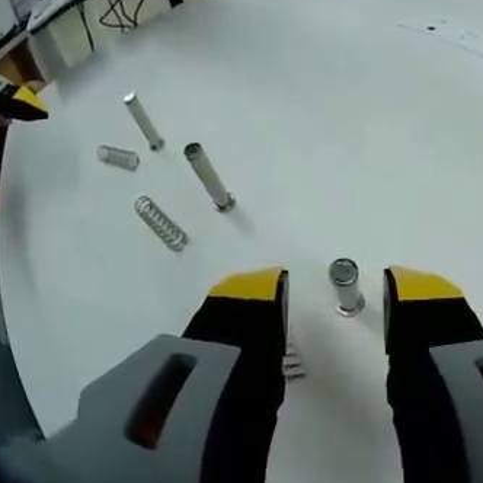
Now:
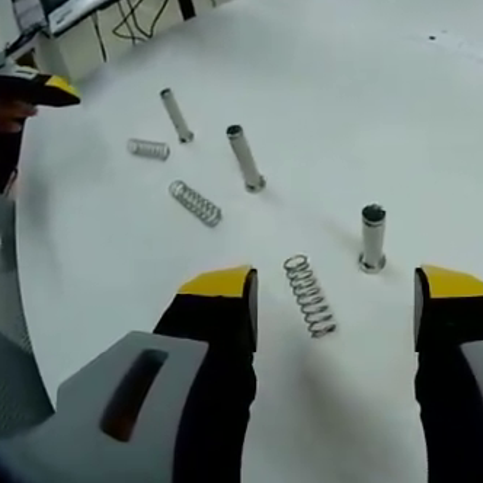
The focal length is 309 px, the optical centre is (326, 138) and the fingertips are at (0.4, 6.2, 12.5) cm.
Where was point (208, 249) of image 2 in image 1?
[174, 276]
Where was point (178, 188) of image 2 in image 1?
[143, 205]
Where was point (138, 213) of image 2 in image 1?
[107, 230]
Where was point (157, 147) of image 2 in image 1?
[127, 156]
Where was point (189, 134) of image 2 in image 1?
[160, 141]
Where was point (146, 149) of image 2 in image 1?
[116, 156]
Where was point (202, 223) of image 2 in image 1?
[167, 246]
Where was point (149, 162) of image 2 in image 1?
[119, 171]
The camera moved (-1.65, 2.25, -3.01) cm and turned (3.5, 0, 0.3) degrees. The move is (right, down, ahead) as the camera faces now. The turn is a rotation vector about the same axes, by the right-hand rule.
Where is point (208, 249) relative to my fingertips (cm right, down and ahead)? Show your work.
Match in image 1: (174, 276)
Lens distortion: too large to triangulate
Depth ≈ 19.7 cm
Right of the camera ≈ -8.3 cm
Down from the camera ≈ 7.9 cm
Offset = (right, down, depth) - fingertips = (-8.3, 7.9, 19.7) - (0.4, 6.2, 12.5) = (-8.7, 1.7, 7.2) cm
Between the fingers? no
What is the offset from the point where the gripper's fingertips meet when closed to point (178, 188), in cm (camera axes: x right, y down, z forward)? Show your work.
Match in image 1: (143, 205)
Lens distortion: too large to triangulate
Depth ≈ 23.2 cm
Right of the camera ≈ -12.2 cm
Down from the camera ≈ 4.1 cm
Offset = (right, down, depth) - fingertips = (-12.2, 4.1, 23.2) - (0.4, 6.2, 12.5) = (-12.6, -2.1, 10.7) cm
Between the fingers? no
